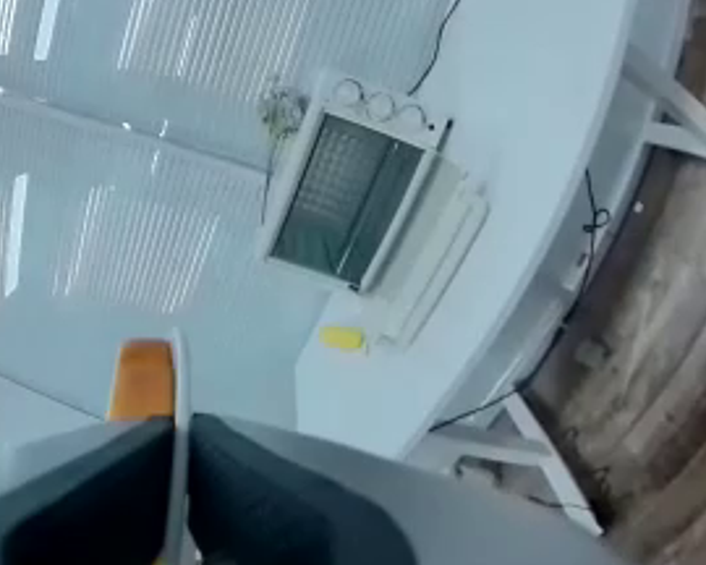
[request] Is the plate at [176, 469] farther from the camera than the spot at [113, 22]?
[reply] nope
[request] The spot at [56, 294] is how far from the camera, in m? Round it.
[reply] 1.05 meters or so.
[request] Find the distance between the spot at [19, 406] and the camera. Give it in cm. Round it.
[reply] The depth is 124 centimeters.
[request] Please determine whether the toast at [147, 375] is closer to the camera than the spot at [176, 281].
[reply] yep
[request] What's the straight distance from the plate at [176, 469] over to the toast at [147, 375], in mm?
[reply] Roughly 29 millimeters.
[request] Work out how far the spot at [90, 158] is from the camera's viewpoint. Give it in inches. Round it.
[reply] It's roughly 35 inches from the lens.
